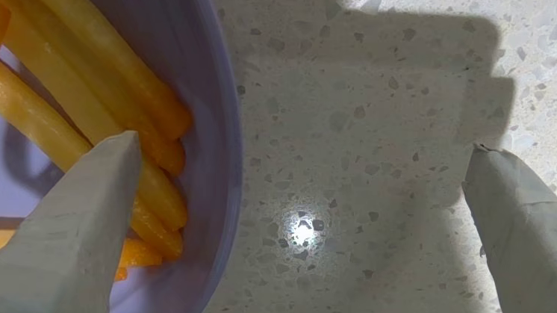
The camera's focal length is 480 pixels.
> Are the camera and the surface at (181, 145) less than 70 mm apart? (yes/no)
No
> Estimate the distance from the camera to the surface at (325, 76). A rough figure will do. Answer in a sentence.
The distance from the camera to the surface at (325, 76) is 132 mm.
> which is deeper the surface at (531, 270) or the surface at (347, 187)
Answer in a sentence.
From the camera's viewpoint, the farther of the surface at (531, 270) and the surface at (347, 187) is the surface at (347, 187).
